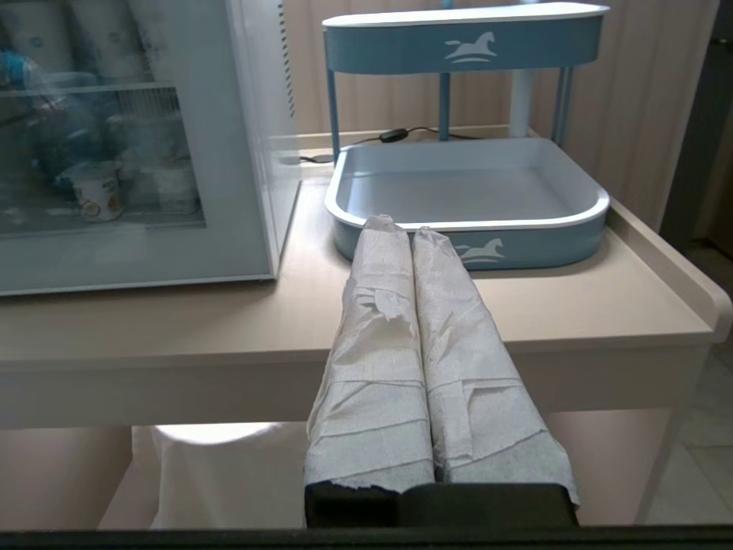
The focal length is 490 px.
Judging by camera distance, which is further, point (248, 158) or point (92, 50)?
point (92, 50)

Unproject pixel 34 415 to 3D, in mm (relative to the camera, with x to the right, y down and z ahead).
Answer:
(-346, 146, 515)

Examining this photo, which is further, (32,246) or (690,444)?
(690,444)

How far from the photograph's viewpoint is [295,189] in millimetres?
756

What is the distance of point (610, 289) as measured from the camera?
518 mm

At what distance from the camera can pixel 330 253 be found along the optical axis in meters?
0.617

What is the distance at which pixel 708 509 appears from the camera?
1.273 m

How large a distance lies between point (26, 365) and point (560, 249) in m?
0.556

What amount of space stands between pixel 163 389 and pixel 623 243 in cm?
54.3

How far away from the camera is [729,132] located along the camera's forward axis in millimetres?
2148

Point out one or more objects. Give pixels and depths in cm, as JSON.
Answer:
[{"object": "yoghurt-like tub", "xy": [96, 190], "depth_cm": 57.1}]

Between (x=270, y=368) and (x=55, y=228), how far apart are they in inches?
11.06

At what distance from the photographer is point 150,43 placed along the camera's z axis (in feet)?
1.417

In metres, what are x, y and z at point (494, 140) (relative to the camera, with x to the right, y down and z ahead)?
(0.213, -0.222, 0.823)

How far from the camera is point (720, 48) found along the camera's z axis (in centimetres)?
189.2

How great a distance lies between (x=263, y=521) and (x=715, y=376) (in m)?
1.560

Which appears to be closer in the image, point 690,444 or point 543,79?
point 543,79

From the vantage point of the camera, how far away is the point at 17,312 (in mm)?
538
